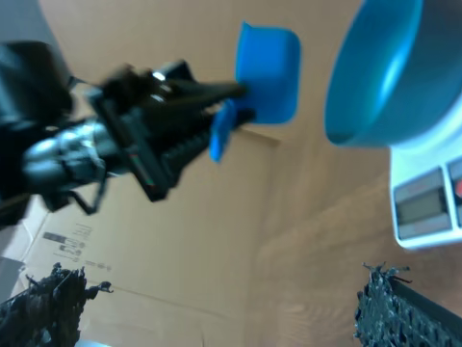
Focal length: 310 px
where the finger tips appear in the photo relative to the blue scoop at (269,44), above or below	below
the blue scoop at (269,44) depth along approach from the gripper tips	18.1 cm
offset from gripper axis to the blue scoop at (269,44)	right 3.1 cm, up 6.1 cm
